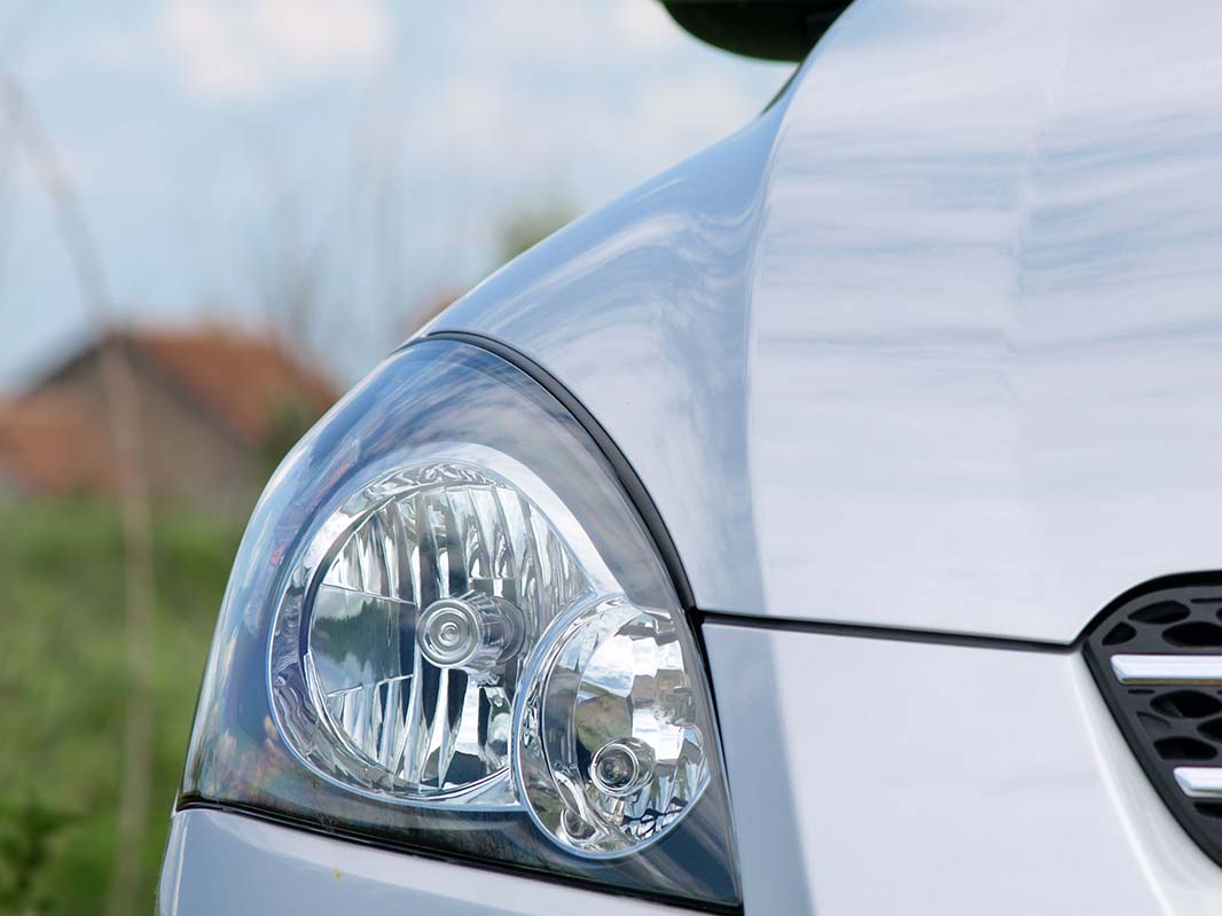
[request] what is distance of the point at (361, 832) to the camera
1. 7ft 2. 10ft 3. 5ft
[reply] 3
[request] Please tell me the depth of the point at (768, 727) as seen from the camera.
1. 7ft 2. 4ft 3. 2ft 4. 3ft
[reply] 2
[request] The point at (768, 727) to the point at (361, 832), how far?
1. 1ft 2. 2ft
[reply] 1
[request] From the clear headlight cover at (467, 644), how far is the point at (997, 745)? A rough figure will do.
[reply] 1ft.
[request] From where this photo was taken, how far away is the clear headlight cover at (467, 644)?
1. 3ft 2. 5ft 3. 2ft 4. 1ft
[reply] 2
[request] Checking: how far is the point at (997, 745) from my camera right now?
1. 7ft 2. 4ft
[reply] 2
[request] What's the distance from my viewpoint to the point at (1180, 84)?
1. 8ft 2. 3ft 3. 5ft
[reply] 3
